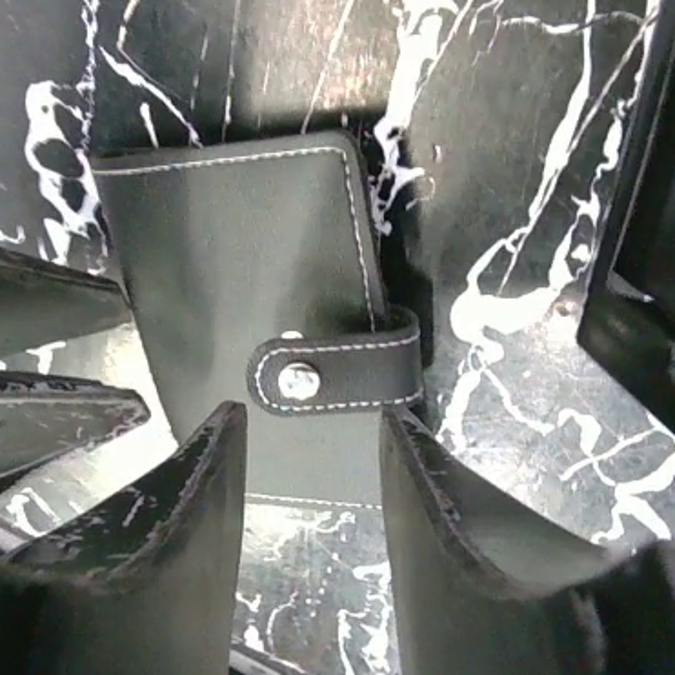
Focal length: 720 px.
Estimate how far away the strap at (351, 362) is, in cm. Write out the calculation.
True size ≈ 4.0 cm
Edge pixels: (248, 376), (419, 353)
Apparent size = √((419 − 248)² + (376 − 353)²) = 173 px
Depth = focal length × true size ÷ apparent size = 720 × 4.0 ÷ 173 = 16.6 cm
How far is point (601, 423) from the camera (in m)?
0.173
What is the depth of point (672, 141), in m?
0.108
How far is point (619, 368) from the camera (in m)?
0.120
